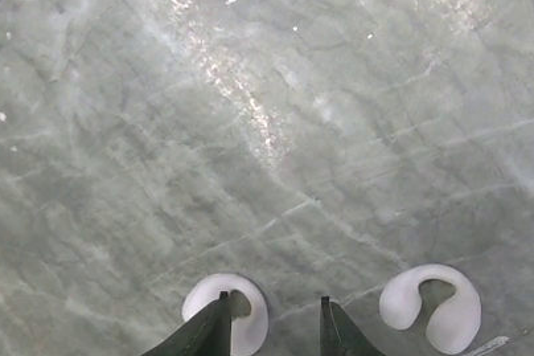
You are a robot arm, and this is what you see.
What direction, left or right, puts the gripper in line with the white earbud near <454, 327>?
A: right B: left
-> A: right
